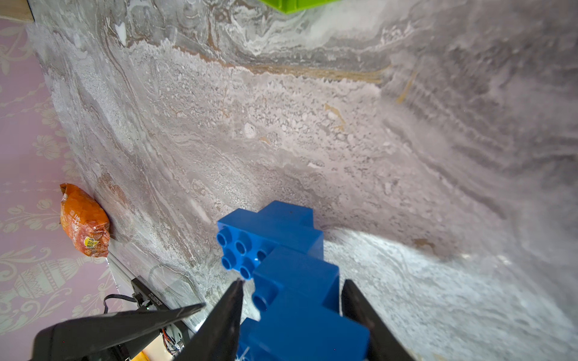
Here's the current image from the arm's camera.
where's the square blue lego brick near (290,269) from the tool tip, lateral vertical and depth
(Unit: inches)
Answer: left: 0.0 inches, up: 0.6 inches, back: 0.0 inches
